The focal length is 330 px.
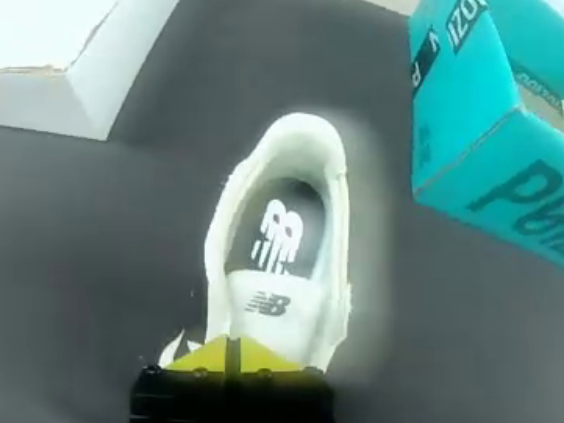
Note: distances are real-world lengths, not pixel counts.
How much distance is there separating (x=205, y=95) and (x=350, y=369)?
28.3cm

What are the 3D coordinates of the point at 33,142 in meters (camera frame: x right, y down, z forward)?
(-0.252, -0.073, 0.263)

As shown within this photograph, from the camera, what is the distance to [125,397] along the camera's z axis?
211 mm

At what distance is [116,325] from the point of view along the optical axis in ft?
0.75

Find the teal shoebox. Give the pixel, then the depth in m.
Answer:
(514,135), 0.179 m

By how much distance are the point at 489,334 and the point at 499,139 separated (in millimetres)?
201

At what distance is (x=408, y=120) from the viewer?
1.096 feet

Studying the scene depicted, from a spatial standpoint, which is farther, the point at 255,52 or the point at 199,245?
the point at 255,52

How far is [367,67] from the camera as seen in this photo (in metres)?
0.35

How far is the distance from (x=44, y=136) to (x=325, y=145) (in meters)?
0.28

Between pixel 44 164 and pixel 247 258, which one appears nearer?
pixel 247 258

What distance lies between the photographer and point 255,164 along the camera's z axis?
0.19m

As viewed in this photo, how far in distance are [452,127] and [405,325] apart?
0.17 metres

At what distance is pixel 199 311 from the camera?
0.24 meters

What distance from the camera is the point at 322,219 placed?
0.23 metres

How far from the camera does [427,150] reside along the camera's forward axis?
0.28 metres

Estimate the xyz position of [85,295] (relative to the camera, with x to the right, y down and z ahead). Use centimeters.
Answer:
(-16.0, 7.0, 23.0)

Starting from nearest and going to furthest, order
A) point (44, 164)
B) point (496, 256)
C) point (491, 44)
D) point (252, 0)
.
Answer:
1. point (491, 44)
2. point (44, 164)
3. point (496, 256)
4. point (252, 0)
